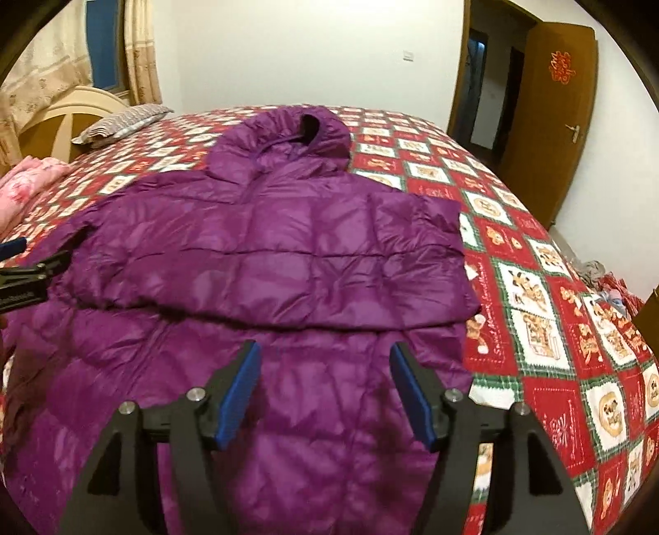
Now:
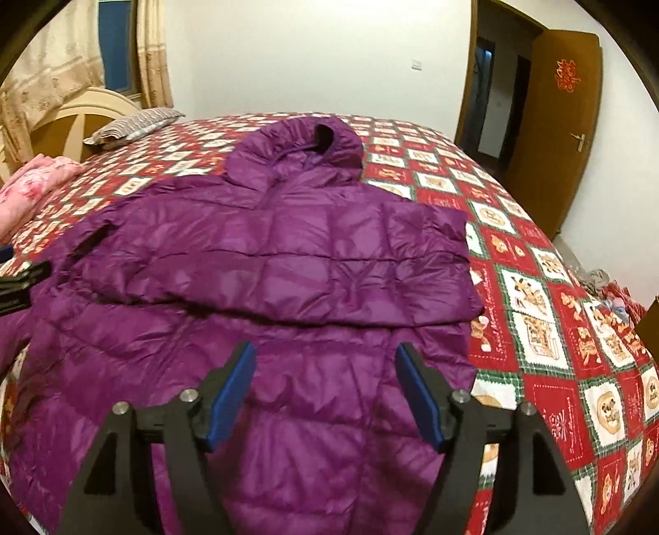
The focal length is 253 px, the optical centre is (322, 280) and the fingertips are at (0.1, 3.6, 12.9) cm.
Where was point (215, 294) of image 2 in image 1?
[188, 297]
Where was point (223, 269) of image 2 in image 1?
[199, 269]
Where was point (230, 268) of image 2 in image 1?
[205, 268]
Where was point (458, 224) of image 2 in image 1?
[451, 215]
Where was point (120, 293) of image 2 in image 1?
[95, 298]
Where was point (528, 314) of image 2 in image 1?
[527, 311]
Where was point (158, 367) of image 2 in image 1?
[132, 375]
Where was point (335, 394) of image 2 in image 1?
[314, 406]
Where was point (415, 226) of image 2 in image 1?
[404, 218]
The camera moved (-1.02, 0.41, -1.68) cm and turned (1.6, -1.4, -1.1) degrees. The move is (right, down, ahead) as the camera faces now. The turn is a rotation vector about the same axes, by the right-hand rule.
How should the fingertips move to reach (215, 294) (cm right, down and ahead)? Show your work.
Same point in image 1: (188, 297)
Lens distortion: too large to triangulate
Depth: about 18.5 cm
Right of the camera: about -8.3 cm
Down from the camera: about 1.1 cm
Offset = (right, down, depth) - fingertips = (-8.3, 1.1, 18.5) - (0.1, 3.6, 12.9) = (-8.4, -2.5, 5.6) cm
Between the fingers? no
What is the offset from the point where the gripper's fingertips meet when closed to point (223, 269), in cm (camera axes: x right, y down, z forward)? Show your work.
Same point in image 1: (199, 269)
Lens distortion: too large to triangulate
Depth: about 20.2 cm
Right of the camera: about -8.4 cm
Down from the camera: about -1.0 cm
Offset = (right, down, depth) - fingertips = (-8.4, -1.0, 20.2) - (0.1, 3.6, 12.9) = (-8.5, -4.6, 7.3) cm
Between the fingers? no
